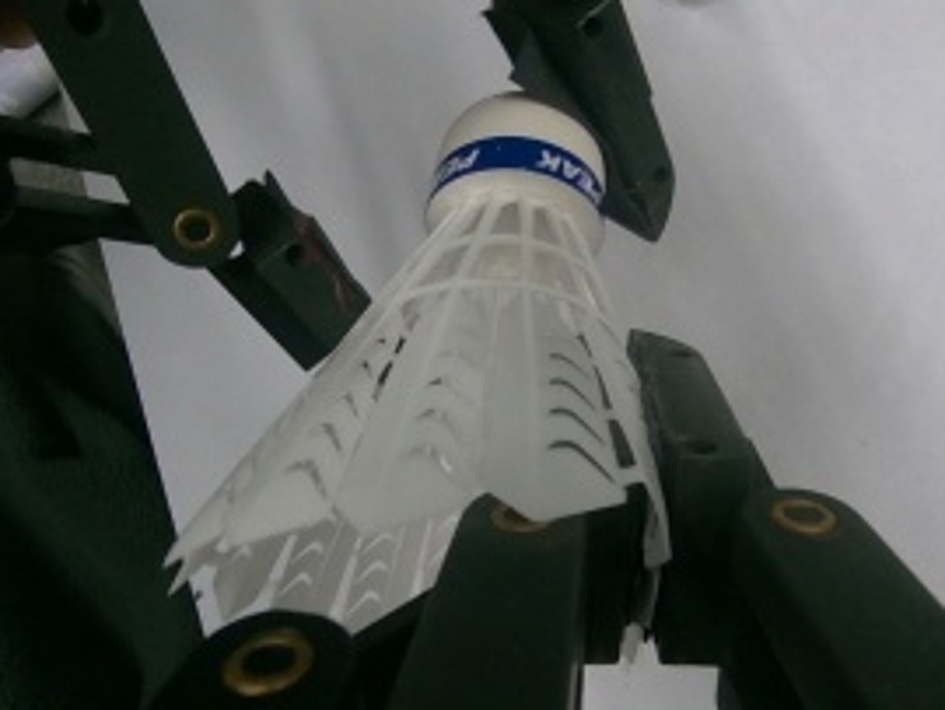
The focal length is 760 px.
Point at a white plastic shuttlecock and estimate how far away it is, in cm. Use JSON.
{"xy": [470, 400], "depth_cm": 7.8}
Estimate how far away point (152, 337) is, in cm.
19.0
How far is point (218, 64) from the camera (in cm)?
21.2
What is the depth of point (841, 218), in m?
0.19
